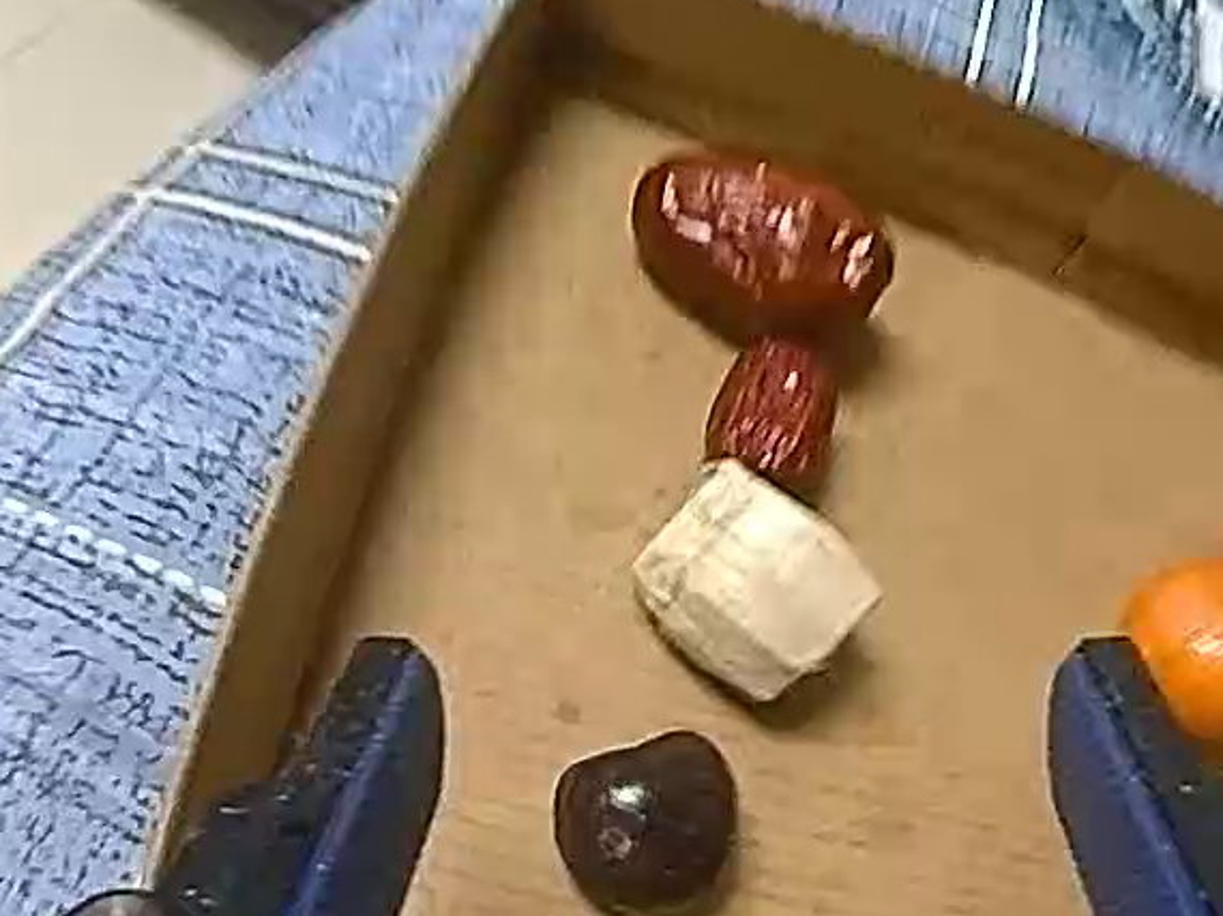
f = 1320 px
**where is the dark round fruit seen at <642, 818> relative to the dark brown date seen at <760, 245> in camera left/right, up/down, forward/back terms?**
0.6in left, then 3.1in down, then 2.6in back

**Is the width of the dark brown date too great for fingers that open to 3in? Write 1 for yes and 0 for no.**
0

